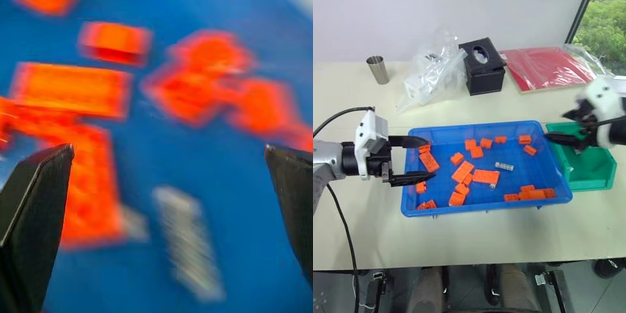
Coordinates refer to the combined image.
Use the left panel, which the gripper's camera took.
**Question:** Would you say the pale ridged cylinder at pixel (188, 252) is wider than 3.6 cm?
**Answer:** No

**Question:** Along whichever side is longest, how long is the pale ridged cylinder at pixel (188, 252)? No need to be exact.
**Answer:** 6 cm

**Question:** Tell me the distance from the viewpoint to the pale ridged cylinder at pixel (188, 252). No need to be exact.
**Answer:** 15 cm

